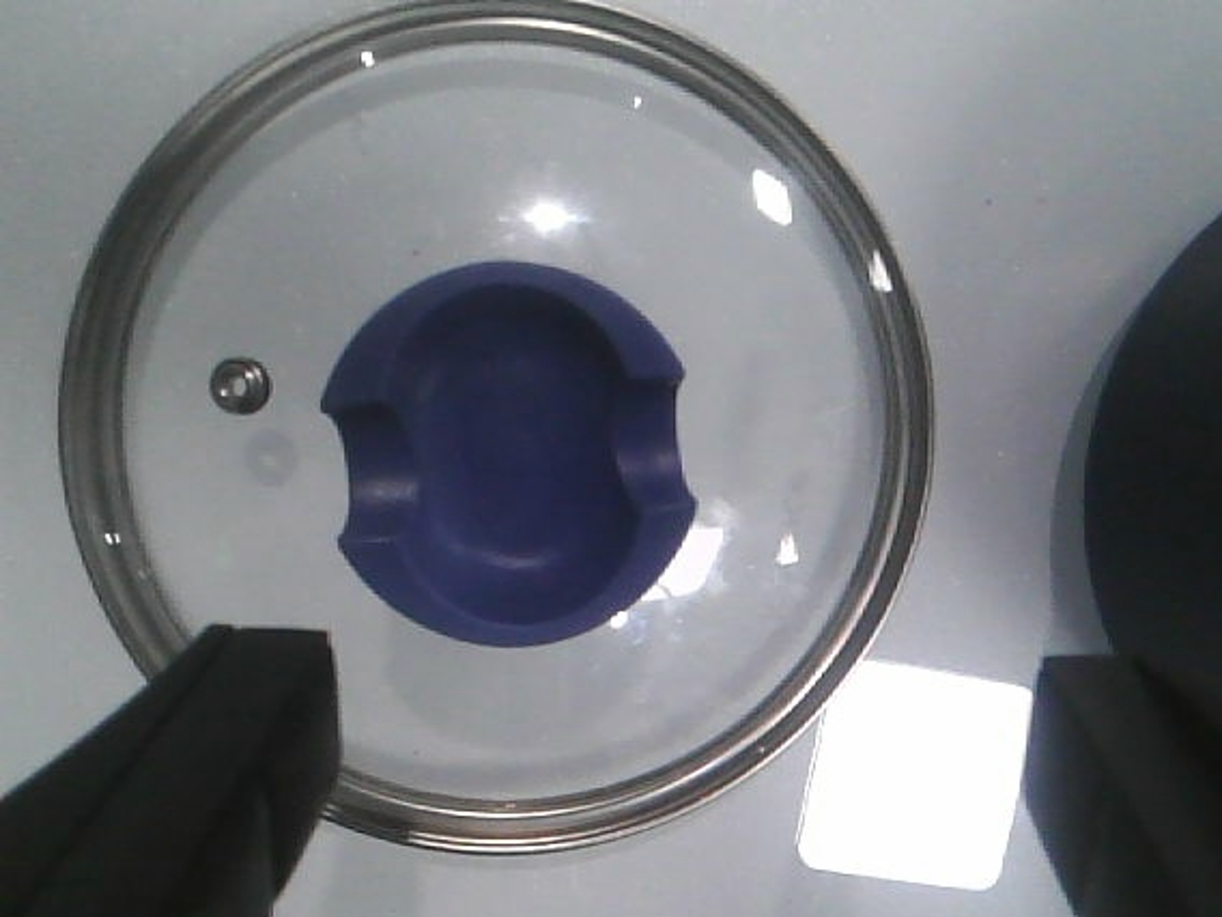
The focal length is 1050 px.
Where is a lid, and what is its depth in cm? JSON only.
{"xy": [586, 302], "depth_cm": 16.8}
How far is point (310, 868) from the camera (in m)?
0.226
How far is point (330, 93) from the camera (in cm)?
21.4
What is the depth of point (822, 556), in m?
0.236
